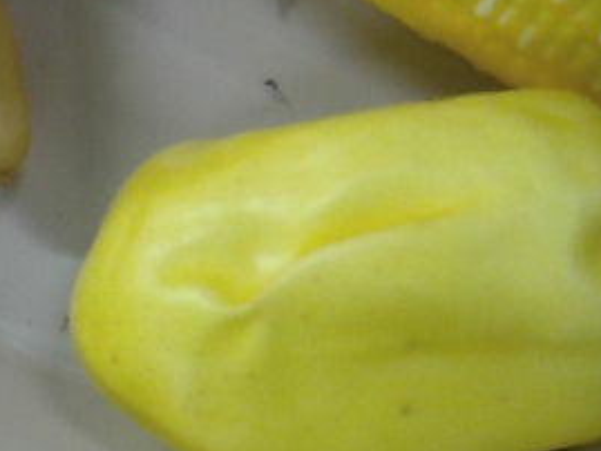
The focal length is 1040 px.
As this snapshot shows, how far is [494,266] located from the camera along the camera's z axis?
0.129m

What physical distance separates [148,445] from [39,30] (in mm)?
77

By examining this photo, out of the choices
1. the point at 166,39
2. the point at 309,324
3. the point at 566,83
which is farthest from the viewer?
the point at 166,39

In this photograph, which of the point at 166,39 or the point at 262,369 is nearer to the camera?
the point at 262,369

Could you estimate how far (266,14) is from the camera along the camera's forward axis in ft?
0.601

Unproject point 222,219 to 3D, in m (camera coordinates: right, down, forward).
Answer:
(-0.010, -0.001, 0.135)

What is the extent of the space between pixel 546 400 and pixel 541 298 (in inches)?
0.57

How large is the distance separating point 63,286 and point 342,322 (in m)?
0.072

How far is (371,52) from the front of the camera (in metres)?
0.182

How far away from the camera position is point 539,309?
12.9cm

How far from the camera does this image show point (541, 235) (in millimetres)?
130

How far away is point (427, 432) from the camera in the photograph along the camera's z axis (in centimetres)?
13.5

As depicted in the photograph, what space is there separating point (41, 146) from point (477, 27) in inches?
3.15

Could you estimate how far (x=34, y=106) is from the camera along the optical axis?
18.5 cm

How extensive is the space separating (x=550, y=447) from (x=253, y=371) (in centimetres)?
4.2

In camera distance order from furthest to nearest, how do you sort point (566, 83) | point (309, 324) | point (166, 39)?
point (166, 39) → point (566, 83) → point (309, 324)

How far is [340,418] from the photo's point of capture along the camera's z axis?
0.134m

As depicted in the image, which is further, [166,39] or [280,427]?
[166,39]

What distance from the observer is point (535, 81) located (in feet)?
0.503

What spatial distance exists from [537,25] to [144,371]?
71mm

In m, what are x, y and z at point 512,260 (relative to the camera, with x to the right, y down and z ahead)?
(0.026, 0.004, 0.129)

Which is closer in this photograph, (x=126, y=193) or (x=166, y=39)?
(x=126, y=193)

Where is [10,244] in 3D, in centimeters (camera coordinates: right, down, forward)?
(-5.2, 0.3, 18.5)
